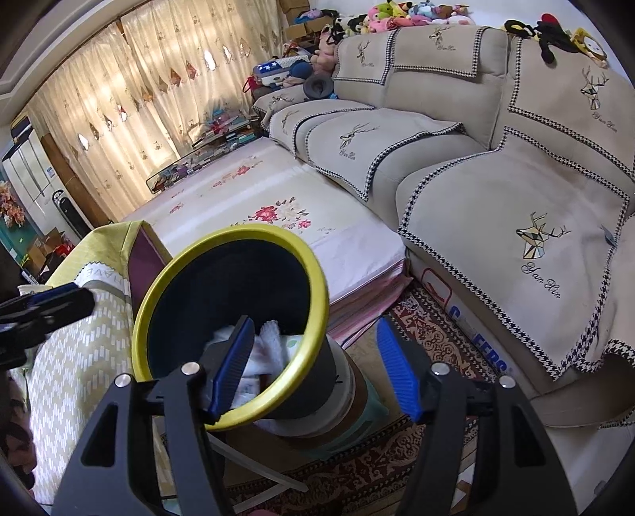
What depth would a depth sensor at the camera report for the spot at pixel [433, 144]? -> 28.1 inches
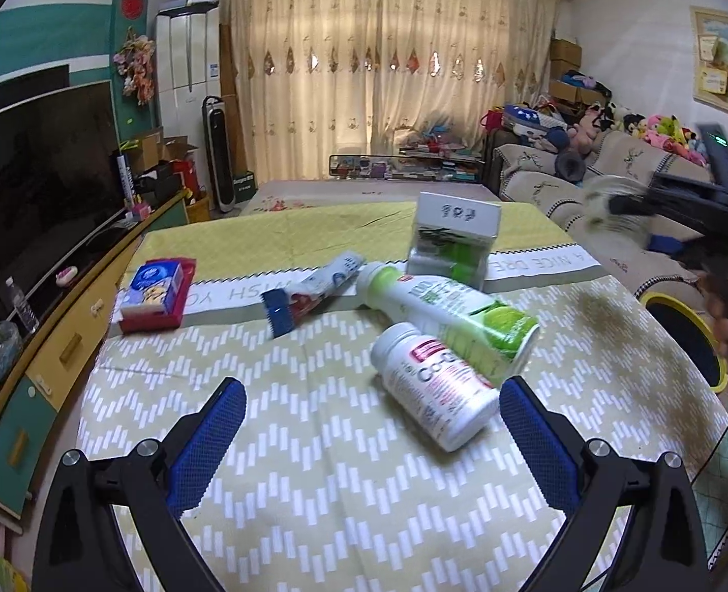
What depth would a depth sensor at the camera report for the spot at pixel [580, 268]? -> 13.4 inches
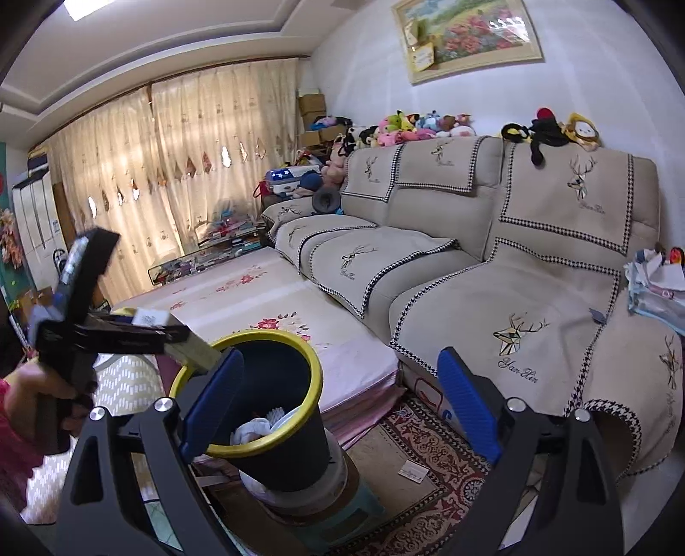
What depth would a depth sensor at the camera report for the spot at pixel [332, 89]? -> 87.2 inches
